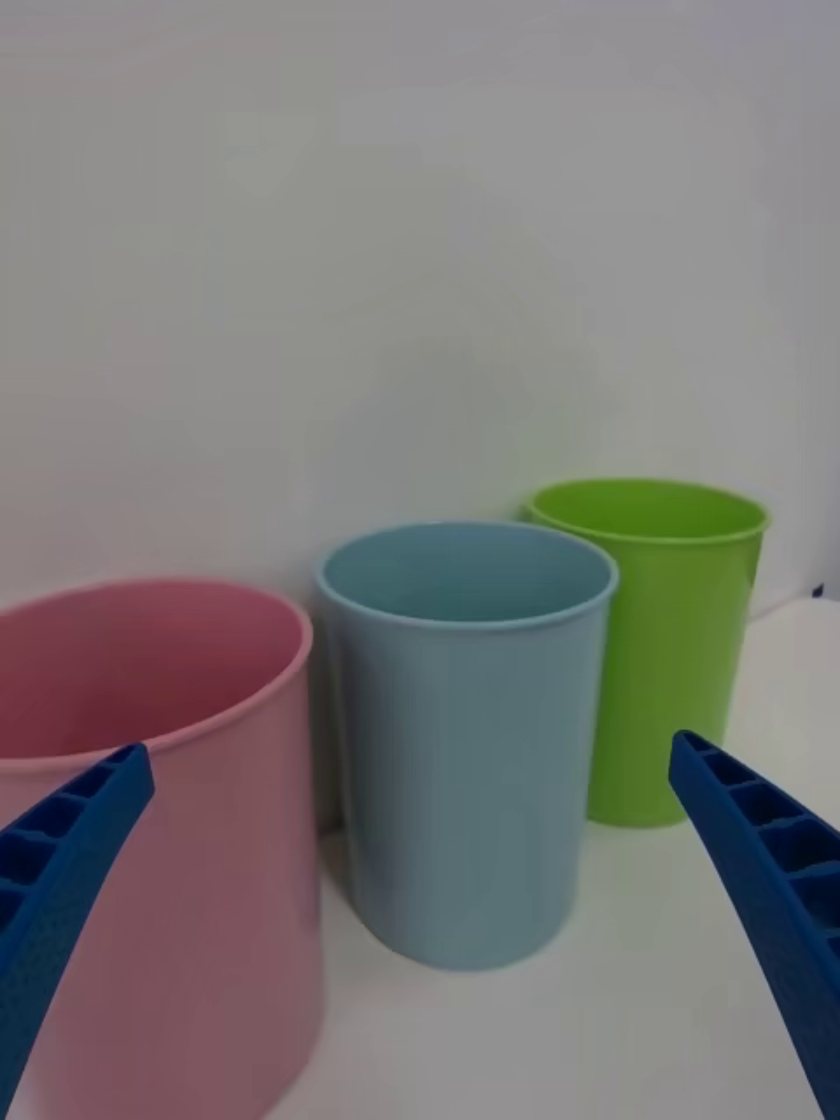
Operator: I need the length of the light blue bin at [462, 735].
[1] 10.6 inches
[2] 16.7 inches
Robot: [1]
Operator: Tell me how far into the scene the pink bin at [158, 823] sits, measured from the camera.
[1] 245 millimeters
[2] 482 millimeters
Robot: [1]
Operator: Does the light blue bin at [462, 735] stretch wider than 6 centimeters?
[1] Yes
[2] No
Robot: [1]
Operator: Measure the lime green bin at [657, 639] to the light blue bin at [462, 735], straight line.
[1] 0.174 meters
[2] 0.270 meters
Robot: [1]
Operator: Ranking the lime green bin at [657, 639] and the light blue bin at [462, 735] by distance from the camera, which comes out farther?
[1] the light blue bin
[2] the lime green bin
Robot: [2]
